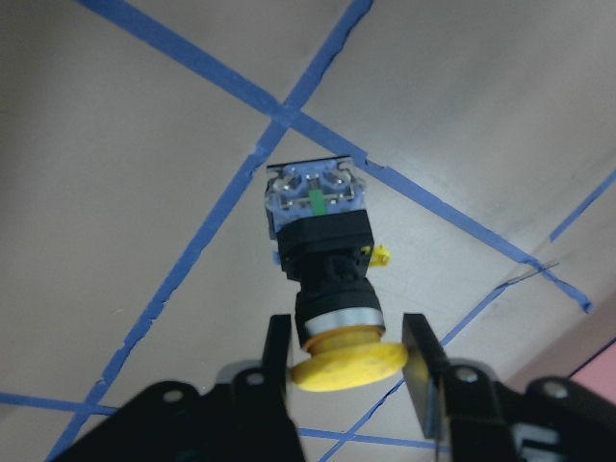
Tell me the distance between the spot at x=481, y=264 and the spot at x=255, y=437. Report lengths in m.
0.30 m.

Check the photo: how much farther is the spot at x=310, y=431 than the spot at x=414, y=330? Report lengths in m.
0.28 m.

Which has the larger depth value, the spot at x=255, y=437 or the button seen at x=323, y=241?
The button seen at x=323, y=241.

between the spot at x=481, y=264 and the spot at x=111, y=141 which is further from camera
The spot at x=481, y=264.

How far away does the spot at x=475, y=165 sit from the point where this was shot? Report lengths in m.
0.28 m.

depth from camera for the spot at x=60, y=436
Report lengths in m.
0.32 m.

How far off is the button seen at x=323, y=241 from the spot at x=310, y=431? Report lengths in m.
0.31 m.

